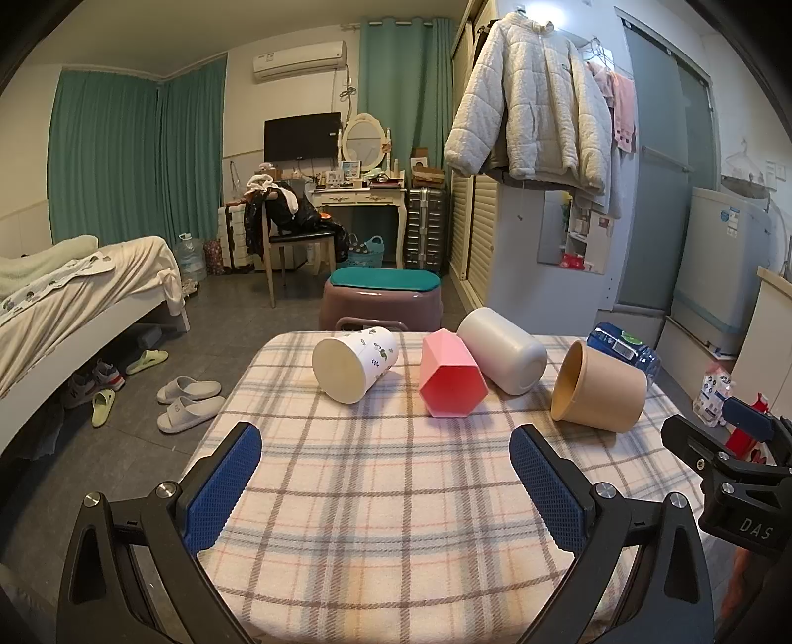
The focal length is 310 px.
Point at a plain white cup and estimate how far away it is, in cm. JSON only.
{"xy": [347, 363], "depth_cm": 29.5}
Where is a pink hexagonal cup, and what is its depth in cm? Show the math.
Location: (452, 388)
Edge pixels: (419, 389), (475, 362)
Size in the image = √((475 - 419)² + (389 - 362)²) = 62 px
True size ≈ 5.8 cm
Distance from the camera = focal length · true size / size in the image = 310 · 5.8 / 62 = 29.0 cm
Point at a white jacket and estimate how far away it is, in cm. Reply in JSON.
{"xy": [559, 137], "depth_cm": 76.7}
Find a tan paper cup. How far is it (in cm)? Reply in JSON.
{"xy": [600, 392], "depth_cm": 23.2}
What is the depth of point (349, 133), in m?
2.21
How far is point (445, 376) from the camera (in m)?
0.28
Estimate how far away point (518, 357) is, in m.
0.30
